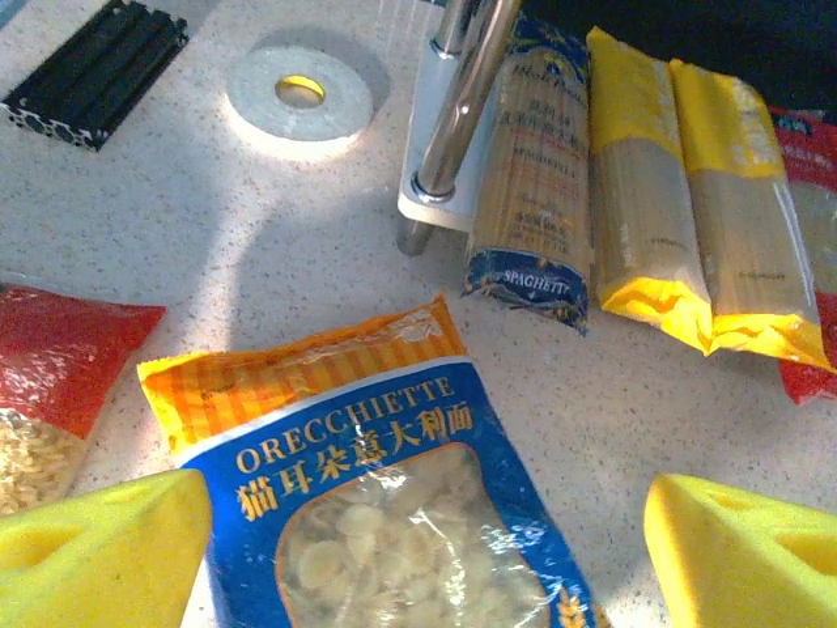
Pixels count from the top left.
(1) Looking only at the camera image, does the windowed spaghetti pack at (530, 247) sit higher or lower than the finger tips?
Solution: The windowed spaghetti pack at (530, 247) is higher in the camera image.
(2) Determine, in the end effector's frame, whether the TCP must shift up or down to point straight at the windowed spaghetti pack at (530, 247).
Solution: The gripper should go down.
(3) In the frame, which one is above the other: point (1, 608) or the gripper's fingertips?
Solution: In the frame, the gripper's fingertips are above point (1, 608).
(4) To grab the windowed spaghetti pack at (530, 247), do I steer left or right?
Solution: My answer: right.
